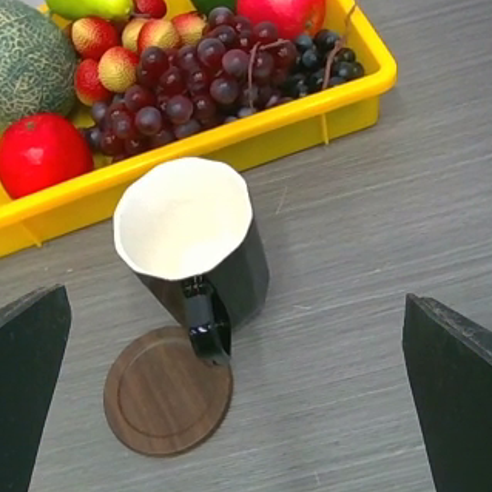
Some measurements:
> Estimate how far the wooden coaster at pixel <167, 398> lies from the black mug at pixel <187, 236> in the physical scene. Answer in cm.
Close to 11.6 cm.
> How wide does the hand have to open to take the black mug at pixel <187, 236> in cm?
It's about 7.2 cm across.
> Depth of the black mug at pixel <187, 236> from the viewer in cm?
About 36.1 cm from the camera.
> The black mug at pixel <187, 236> length in cm?
close to 11.6 cm
> Need depth of the wooden coaster at pixel <167, 398> from the camera. Answer in cm.
That's 40.1 cm.
